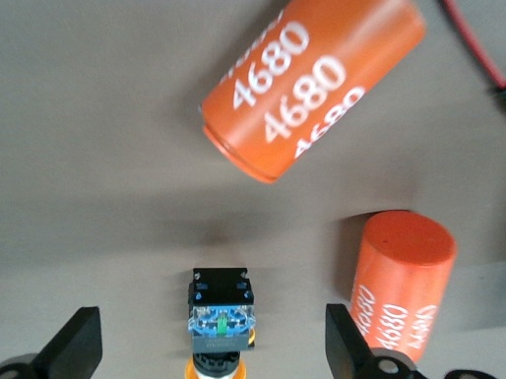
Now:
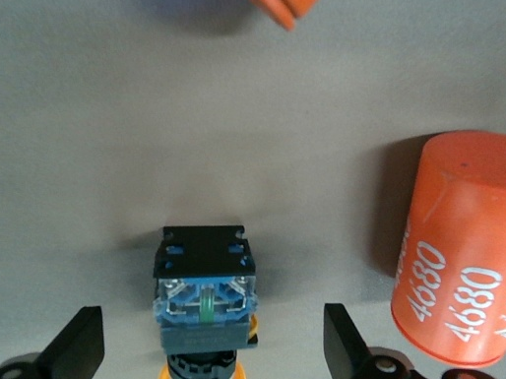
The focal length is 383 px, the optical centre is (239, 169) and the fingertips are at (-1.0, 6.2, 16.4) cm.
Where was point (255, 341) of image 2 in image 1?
[253, 345]
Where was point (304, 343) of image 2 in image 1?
[288, 346]
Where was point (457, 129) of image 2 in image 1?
[390, 209]
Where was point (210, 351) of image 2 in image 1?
[223, 352]
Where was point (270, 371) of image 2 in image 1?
[263, 365]
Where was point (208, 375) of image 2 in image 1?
[221, 367]
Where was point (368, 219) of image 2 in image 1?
[331, 264]
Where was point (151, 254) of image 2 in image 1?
[185, 287]
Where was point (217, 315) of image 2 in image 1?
[228, 329]
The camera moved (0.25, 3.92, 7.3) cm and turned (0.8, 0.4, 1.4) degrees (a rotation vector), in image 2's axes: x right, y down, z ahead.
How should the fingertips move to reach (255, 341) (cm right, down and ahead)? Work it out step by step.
Match in image 1: (253, 345)
Lens distortion: small, but the point shifts too little to triangulate reliably
Depth by eye ≈ 14.9 cm
Right of the camera = (x - centre x) · depth / focal length = (255 - 239) · 14.9 / 383 = 0.6 cm
Down from the camera = (y - centre y) · depth / focal length = (341 - 169) · 14.9 / 383 = 6.7 cm
From the fingertips = (right, down, depth) - fingertips = (0.6, 6.7, 14.9) - (-1.0, 6.2, 16.4) = (1.6, 0.5, -1.5) cm
Between the fingers? yes
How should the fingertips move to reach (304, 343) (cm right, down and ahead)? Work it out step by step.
Match in image 1: (288, 346)
Lens distortion: small
Corrected for the turn = (288, 346) rotated by (-0.8, -0.4, -1.4) degrees = (290, 351)
Shift in x = 290 - 304 = -14 px
Pixels from centre = 290 - 239 = 51 px
Depth = (focal length · move right - pixels from centre · move ahead) / shift = (383 · 0.25 - 51 · 7.3) / (-14) = (95.75 - 372.3) / (-14) = -276.55 / (-14) = 19.8 cm
Right of the camera = (x - centre x) · depth / focal length = (304 - 239) · 19.8 / 383 = 3.4 cm
Down from the camera = (y - centre y) · depth / focal length = (343 - 169) · 19.8 / 383 = 9.0 cm
From the fingertips = (right, down, depth) - fingertips = (3.4, 9.0, 19.8) - (-1.0, 6.2, 16.4) = (4.4, 2.8, 3.4) cm
Between the fingers? no
